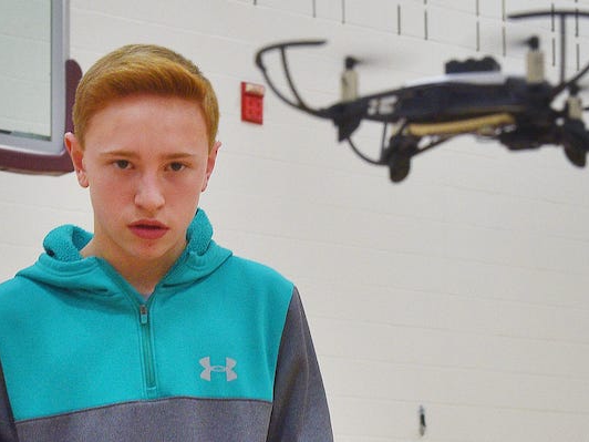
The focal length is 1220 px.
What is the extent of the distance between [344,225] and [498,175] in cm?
115

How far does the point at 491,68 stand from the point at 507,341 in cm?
203

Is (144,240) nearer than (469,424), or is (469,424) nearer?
(144,240)

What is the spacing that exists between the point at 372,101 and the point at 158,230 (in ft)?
14.0

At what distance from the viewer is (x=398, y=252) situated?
22.2 feet

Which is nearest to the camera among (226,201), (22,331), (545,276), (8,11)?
(22,331)

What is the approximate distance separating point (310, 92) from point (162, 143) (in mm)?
5022

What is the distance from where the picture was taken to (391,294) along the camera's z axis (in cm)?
671

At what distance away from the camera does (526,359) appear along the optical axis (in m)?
7.19

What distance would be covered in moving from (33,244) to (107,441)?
417 centimetres

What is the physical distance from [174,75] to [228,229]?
455 centimetres

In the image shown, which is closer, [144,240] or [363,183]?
[144,240]

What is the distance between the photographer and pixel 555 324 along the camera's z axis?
7347 mm

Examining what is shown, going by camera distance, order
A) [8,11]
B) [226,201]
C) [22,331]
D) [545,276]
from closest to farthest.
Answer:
[22,331]
[8,11]
[226,201]
[545,276]

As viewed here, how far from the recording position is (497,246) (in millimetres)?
7146

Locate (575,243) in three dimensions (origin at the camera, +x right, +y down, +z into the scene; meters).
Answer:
(1.71, 0.14, 7.46)

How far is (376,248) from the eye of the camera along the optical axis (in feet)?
21.9

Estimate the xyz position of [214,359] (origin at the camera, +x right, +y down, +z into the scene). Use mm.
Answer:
(-112, 192, 1687)

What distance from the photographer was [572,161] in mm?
6230

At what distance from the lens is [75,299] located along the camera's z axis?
5.55 feet

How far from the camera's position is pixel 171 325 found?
1.70 metres

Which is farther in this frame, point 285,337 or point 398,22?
point 398,22

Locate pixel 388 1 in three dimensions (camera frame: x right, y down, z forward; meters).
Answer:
(0.54, -1.26, 6.99)
